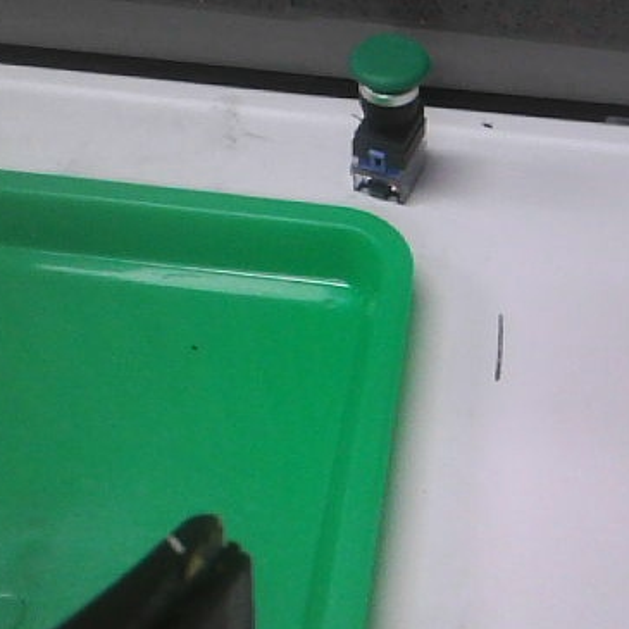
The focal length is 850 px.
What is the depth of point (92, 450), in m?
0.347
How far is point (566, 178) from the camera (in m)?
0.464
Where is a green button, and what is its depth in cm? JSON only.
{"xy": [392, 64], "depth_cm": 39.4}
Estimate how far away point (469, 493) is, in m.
0.347
